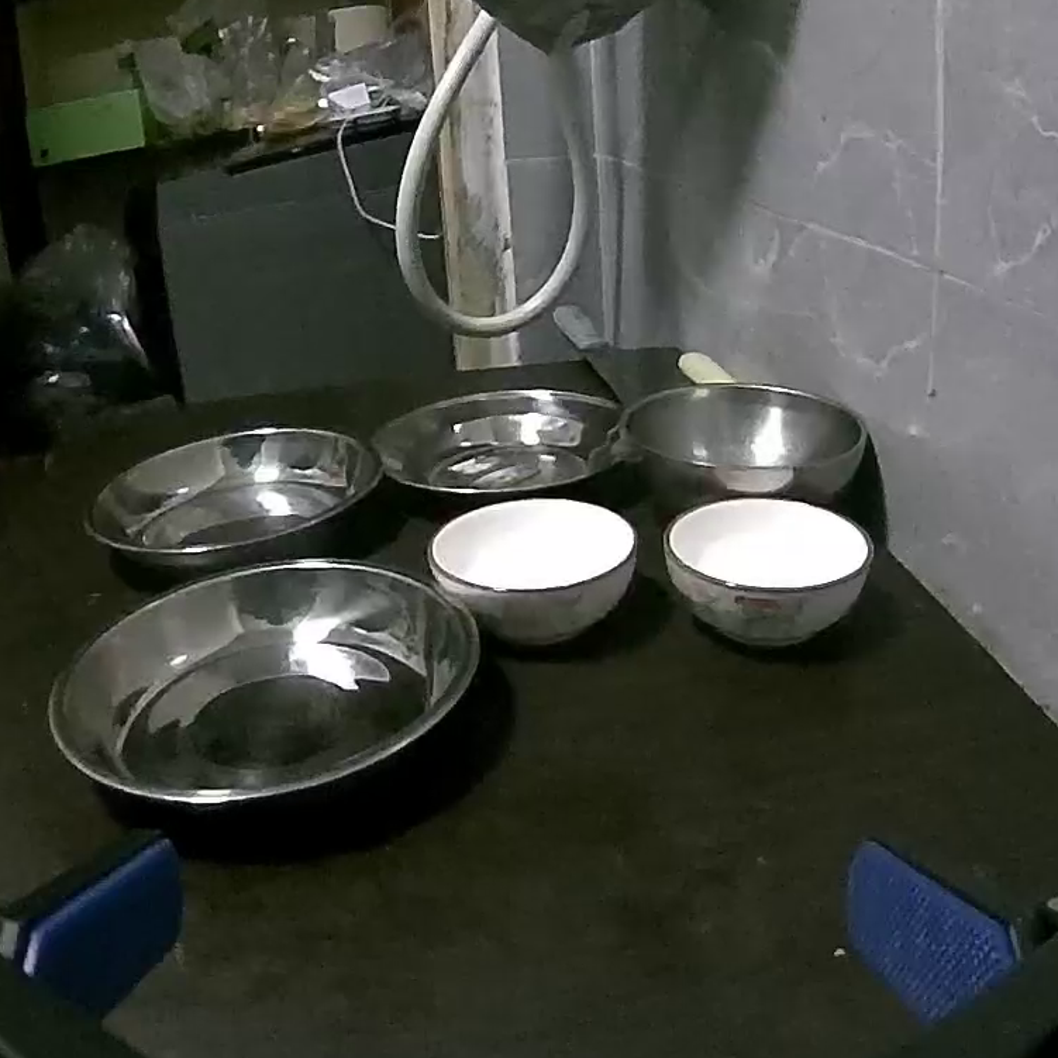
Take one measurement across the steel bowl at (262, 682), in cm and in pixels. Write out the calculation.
Real span ≈ 16.3 cm
Edges: (51, 729), (478, 634)
Apparent span = √((478 − 51)² + (729 − 634)²) = 437 px
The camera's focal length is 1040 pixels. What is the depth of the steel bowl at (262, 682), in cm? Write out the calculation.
Distance = focal length × real span / apparent span = 1040 × 16.3 / 437 = 38.8 cm
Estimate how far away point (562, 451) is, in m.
0.61
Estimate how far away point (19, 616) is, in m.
0.49
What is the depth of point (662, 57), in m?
0.71
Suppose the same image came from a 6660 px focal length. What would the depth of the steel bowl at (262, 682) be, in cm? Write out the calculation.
Distance = focal length × real span / apparent span = 6660 × 16.3 / 437 = 248.4 cm
